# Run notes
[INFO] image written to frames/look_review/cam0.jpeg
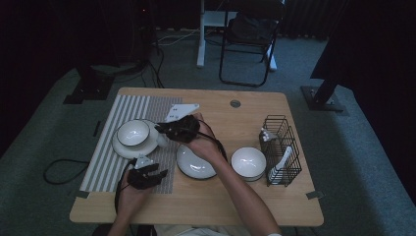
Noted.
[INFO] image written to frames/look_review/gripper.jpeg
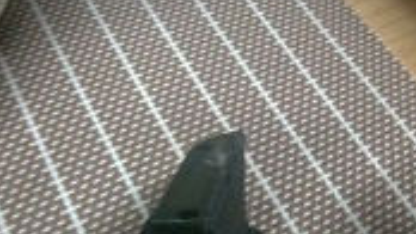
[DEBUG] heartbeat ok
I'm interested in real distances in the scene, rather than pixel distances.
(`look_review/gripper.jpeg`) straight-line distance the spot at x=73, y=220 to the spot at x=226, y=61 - 2 inches.
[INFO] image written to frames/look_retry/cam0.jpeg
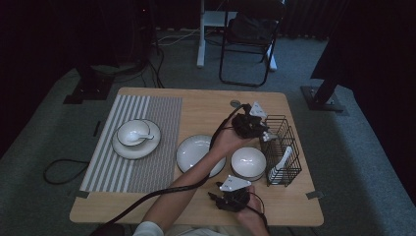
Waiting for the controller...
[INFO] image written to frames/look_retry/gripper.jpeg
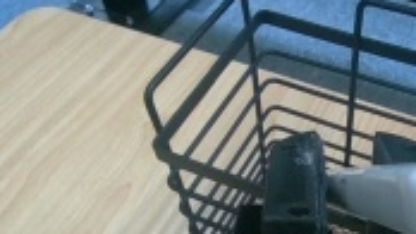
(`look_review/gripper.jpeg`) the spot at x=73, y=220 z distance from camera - 4 inches.
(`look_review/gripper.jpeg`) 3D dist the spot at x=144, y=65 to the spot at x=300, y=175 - 2 inches.
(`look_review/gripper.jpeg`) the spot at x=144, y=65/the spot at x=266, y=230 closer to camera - The spot at x=266, y=230.
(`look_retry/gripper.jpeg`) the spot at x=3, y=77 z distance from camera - 17 inches.
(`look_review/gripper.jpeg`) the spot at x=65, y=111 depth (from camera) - 5 inches.
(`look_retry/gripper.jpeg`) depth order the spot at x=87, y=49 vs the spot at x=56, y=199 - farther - The spot at x=87, y=49.
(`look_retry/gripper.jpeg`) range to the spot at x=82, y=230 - 12 inches.
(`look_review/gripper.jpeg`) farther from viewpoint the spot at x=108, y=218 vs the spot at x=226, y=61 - The spot at x=226, y=61.
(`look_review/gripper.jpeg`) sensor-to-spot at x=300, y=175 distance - 5 inches.
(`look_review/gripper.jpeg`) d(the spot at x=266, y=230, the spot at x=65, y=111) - 2 inches.
